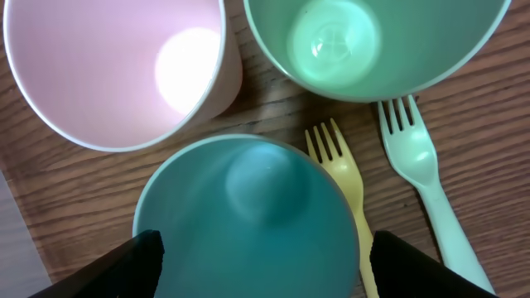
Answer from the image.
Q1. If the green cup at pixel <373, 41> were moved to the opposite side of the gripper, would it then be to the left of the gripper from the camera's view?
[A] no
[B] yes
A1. B

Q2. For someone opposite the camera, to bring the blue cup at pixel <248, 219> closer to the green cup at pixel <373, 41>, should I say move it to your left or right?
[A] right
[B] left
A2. B

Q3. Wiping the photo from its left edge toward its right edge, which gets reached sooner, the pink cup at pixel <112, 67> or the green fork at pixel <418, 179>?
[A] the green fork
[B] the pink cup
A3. B

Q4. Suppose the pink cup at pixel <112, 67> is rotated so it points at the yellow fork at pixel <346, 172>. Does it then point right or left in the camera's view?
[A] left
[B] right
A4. B

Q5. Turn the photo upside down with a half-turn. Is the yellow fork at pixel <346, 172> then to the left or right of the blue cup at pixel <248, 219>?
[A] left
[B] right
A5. A

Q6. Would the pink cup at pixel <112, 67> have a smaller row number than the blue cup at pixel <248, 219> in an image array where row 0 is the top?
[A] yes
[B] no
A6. A

